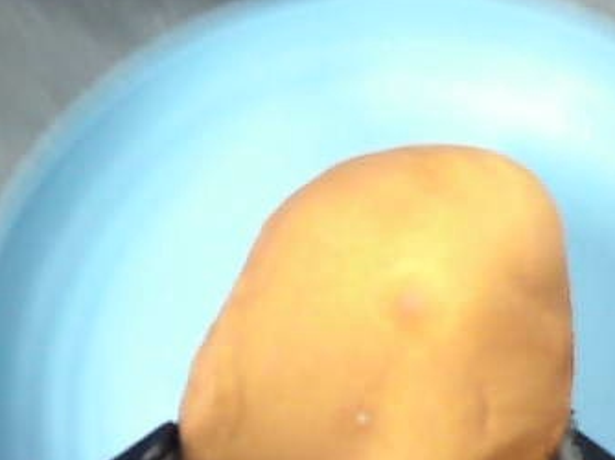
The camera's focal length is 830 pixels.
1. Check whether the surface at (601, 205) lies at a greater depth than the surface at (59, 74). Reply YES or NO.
NO
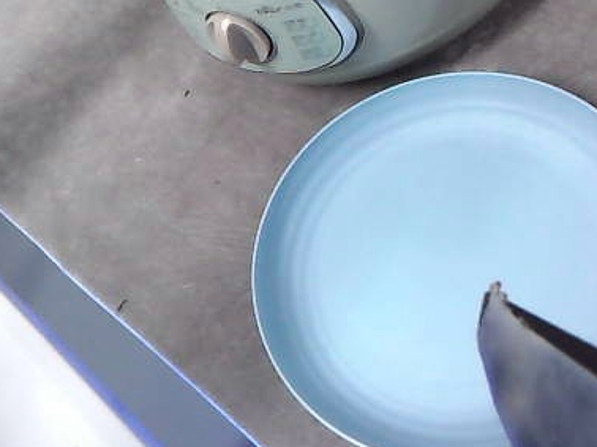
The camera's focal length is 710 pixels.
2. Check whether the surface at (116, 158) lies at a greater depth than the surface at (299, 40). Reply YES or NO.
YES
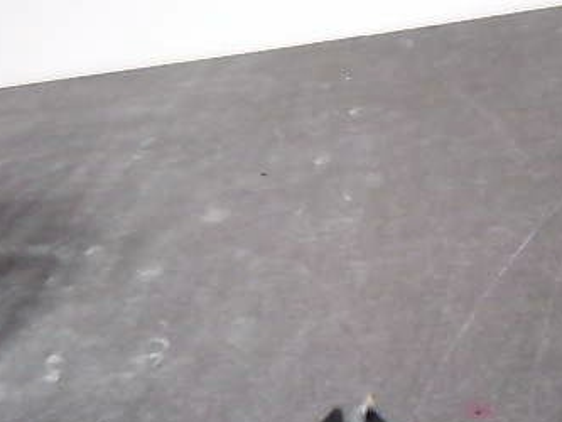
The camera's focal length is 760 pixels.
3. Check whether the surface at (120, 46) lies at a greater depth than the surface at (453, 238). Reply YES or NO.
YES
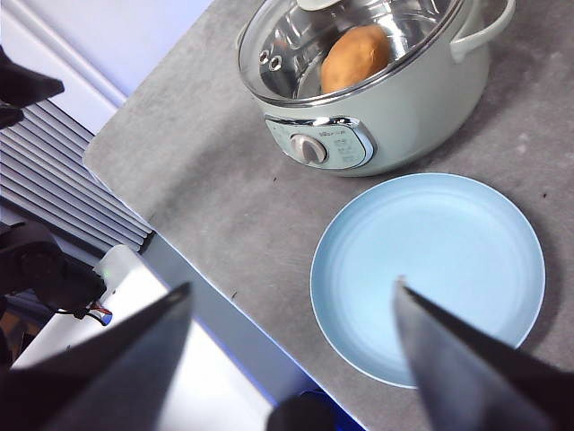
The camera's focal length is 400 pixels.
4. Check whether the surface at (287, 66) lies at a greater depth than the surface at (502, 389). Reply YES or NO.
YES
